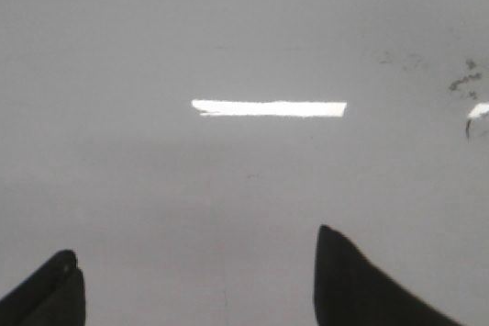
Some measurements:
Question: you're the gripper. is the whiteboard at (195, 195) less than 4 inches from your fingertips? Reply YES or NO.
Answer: NO

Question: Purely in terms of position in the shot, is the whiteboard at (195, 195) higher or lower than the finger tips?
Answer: higher

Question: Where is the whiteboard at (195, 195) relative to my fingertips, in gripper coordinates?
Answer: left by 0.1 inches, then down by 3.2 inches, then forward by 8.7 inches

